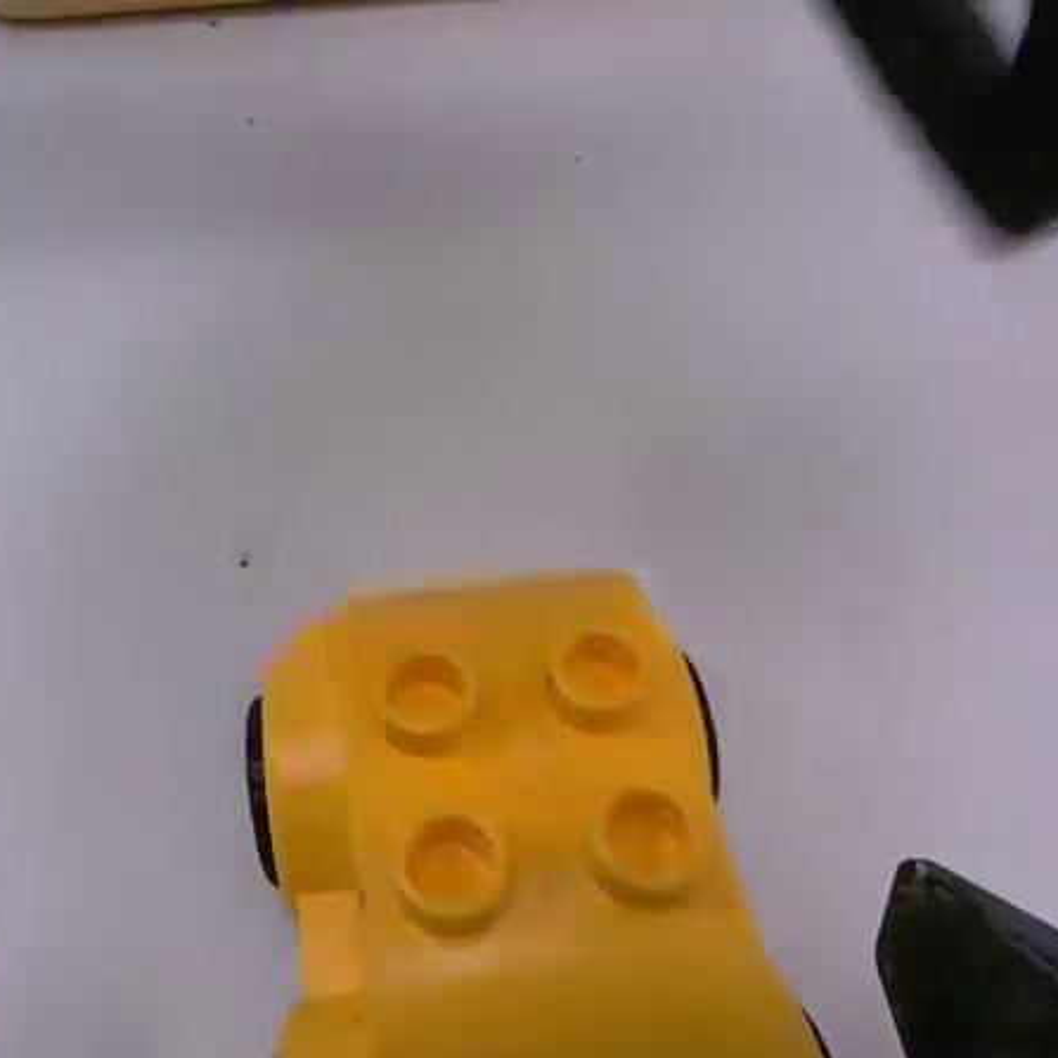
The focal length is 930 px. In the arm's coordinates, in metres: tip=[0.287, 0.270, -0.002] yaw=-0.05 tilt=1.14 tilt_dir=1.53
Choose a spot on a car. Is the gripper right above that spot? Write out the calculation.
Car: pixel (578, 1042)
Where the gripper would land: (433, 919)
Error right in the picture ≈ 0.012 m
Error up in the picture ≈ -0.015 m
Picture right, in the arm's axes = (cos(yaw), sin(yaw)) = (cos(-0.05), sin(-0.05)) = (0.999, -0.050)
Picture up, in the arm's axes = (-sin(yaw), cos(yaw)) = (0.050, 0.999)
Move = error right · picture right + error up · picture up = 0.012 · (0.999, -0.050) + (-0.015) · (0.050, 0.999) = (0.011, -0.016) m
Target = tip + move = (0.287, 0.270) + (0.011, -0.016) = (0.298, 0.254) m
Length of the move = √(0.011² + (-0.016)²) = 0.019 m
Lined up (within 0.02 m)? 0.019 < 0.02, so yes
